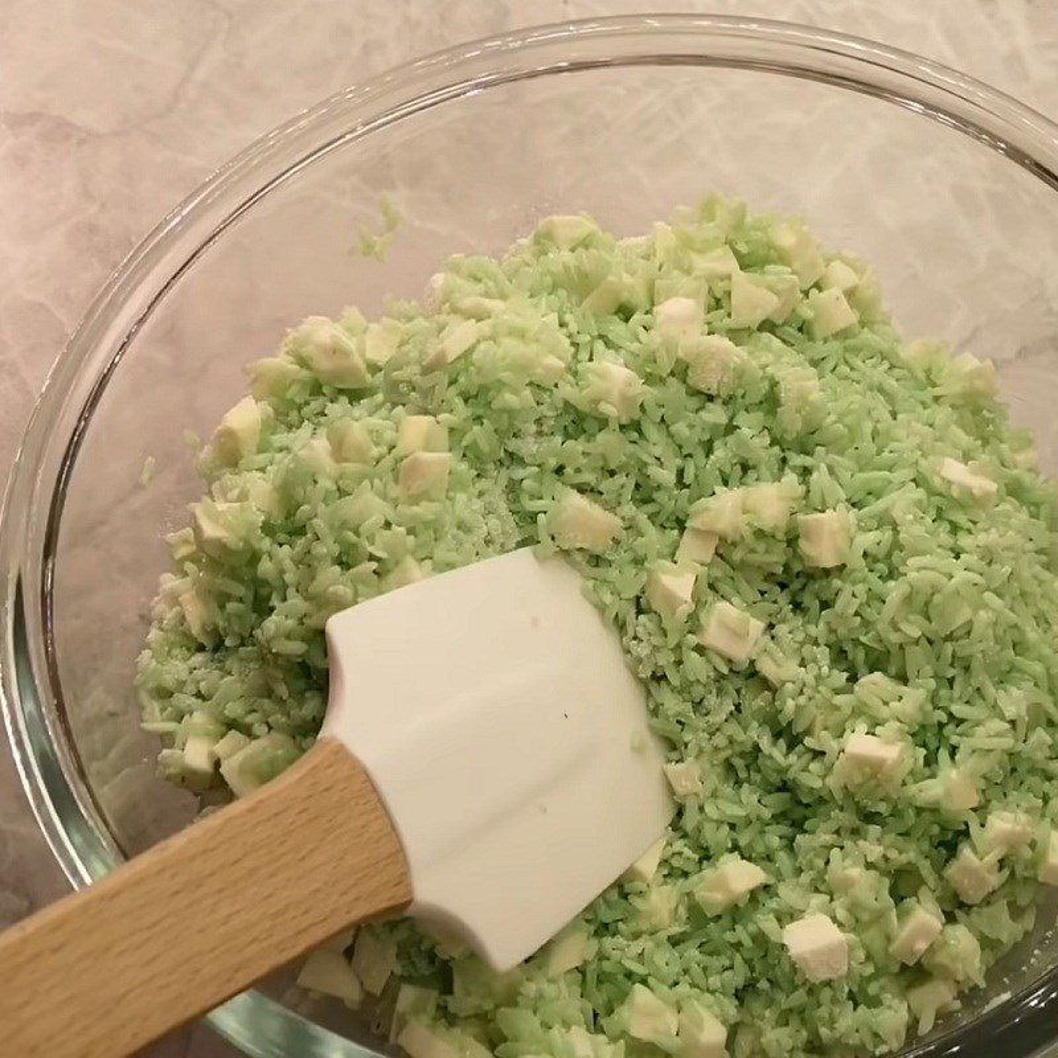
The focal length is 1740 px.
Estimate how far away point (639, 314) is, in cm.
29.7
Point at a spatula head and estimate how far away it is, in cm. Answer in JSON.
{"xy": [499, 743], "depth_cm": 27.3}
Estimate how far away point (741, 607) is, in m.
0.283
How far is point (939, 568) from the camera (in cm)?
27.7
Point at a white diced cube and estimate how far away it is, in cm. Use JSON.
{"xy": [817, 947], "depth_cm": 26.5}
